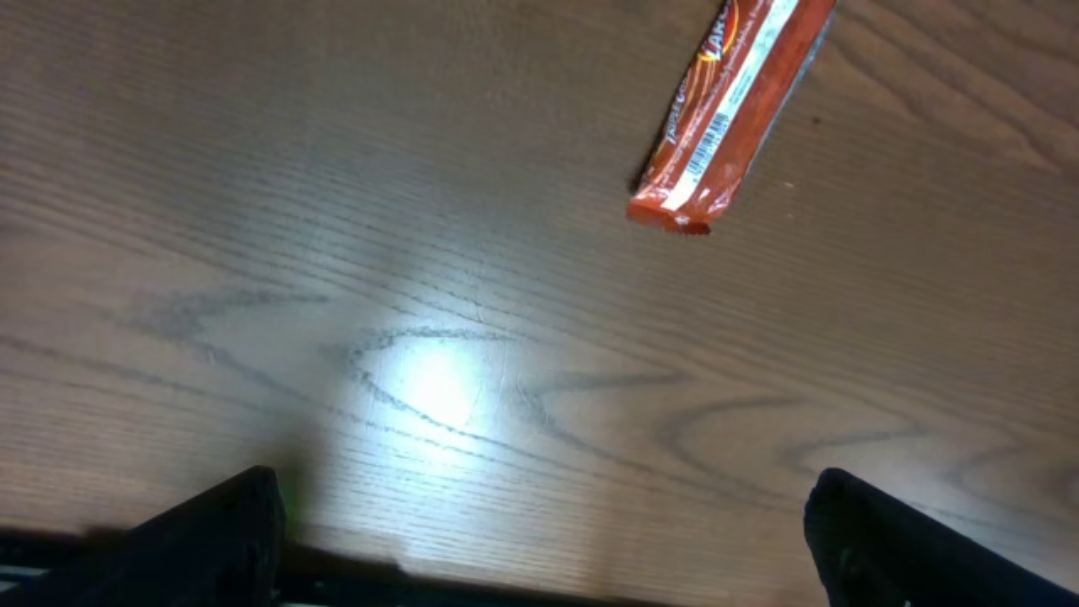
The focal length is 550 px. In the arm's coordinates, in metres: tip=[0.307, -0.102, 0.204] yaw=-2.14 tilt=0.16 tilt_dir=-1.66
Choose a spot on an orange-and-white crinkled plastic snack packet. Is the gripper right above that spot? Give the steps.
Orange-and-white crinkled plastic snack packet: at (759, 49)
Spot straight below the gripper: (483, 218)
Gap right in the picture ≈ 0.129 m
Gap up in the picture ≈ 0.084 m
Picture right, in the arm's axes = (cos(yaw), sin(yaw)) = (cos(-2.14), sin(-2.14)) = (-0.539, -0.842)
Picture up, in the arm's axes = (-sin(yaw), cos(yaw)) = (0.842, -0.539)
Move = gap right * picture right + gap up * picture up = 0.129 * (-0.539, -0.842) + 0.084 * (0.842, -0.539) = (0.001, -0.154) m
New position = tip + move = (0.307, -0.102) + (0.001, -0.154) = (0.308, -0.256) m
Length of the move = sqrt(0.001^2 + (-0.154)^2) = 0.154 m
Lined up (within 0.02 m)? 0.154 >= 0.02, so no
